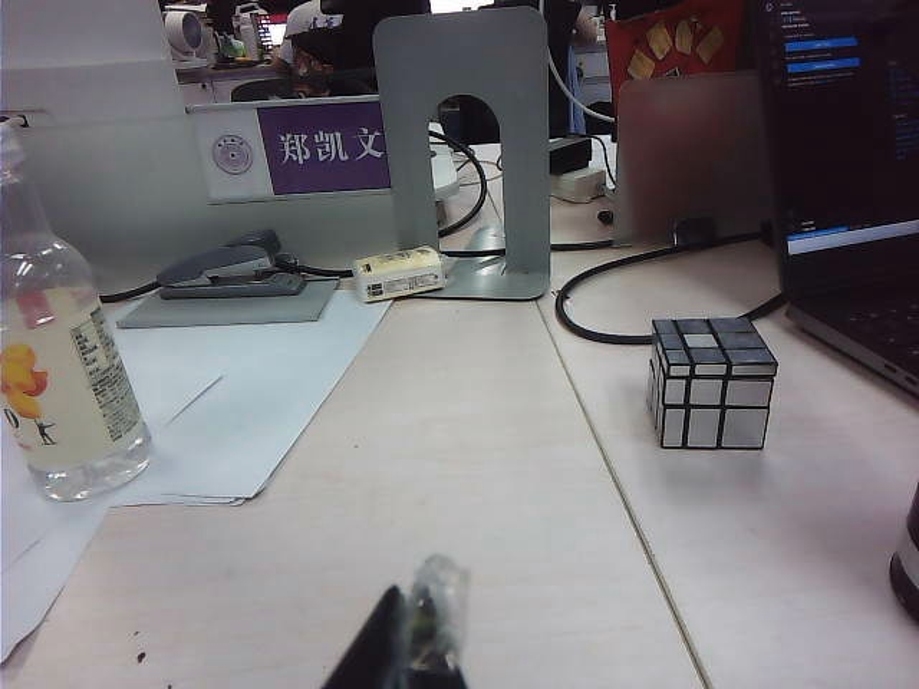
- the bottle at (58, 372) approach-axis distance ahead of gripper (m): 0.215
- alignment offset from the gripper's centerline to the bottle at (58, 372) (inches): left by 8.2, down by 4.3
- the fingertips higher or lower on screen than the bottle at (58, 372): lower
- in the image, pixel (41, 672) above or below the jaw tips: below
